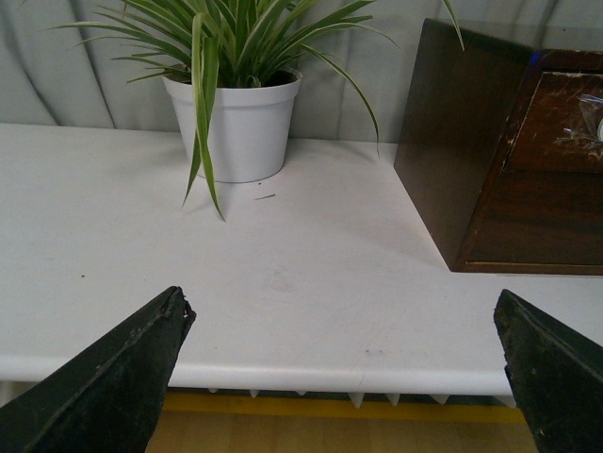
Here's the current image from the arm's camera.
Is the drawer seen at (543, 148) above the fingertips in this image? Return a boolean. true
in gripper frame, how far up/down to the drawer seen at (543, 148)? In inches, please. 1.2 in down
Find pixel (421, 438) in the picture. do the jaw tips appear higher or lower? higher
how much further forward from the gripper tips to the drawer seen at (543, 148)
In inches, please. roughly 9.0 in
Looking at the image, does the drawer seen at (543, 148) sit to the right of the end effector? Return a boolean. true
